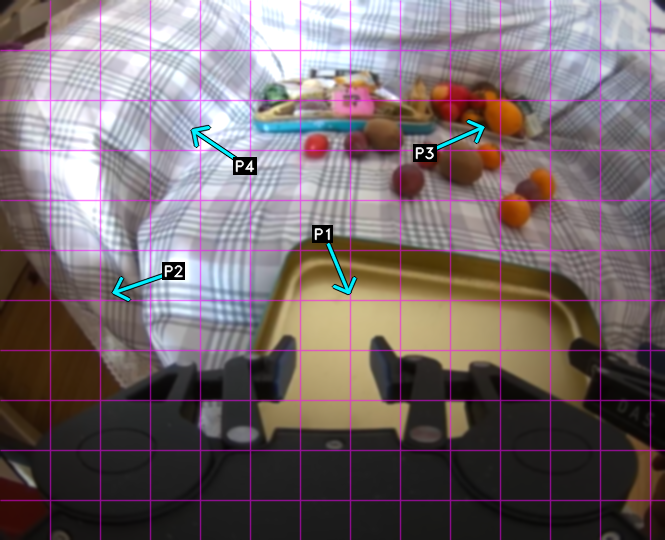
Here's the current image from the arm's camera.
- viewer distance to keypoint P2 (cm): 35.1
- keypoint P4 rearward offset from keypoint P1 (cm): 14.7
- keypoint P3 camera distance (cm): 46.4
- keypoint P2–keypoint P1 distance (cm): 32.7
